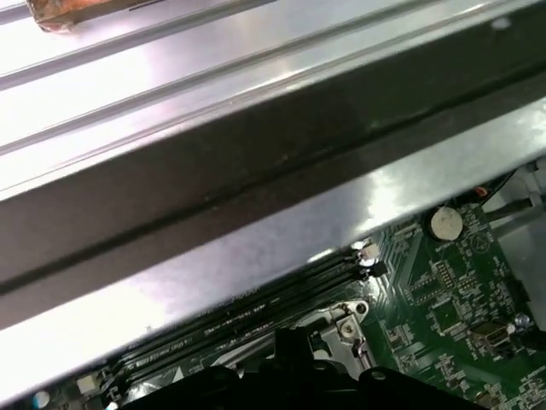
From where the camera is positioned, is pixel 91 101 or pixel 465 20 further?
pixel 465 20

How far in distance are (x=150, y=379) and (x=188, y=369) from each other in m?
0.02

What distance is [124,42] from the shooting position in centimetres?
20.4

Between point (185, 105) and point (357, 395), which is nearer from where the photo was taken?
point (357, 395)

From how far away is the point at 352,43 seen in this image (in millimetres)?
221

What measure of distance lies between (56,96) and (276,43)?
13.6 centimetres

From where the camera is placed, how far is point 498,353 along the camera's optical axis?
0.20 meters

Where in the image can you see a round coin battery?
(444, 222)

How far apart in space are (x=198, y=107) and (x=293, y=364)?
0.16m

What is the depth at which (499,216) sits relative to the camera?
223mm

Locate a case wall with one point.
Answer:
[256,171]

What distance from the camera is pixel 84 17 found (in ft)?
0.67

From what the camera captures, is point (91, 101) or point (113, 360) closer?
point (113, 360)

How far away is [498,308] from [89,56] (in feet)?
0.94

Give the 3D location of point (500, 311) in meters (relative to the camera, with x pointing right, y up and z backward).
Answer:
(0.136, -0.061, -0.199)

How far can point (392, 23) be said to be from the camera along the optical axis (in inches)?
8.87

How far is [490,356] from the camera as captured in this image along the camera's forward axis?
19.5cm

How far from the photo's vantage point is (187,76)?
206 millimetres

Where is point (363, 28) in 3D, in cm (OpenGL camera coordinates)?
(6.1, 12.0, -22.3)
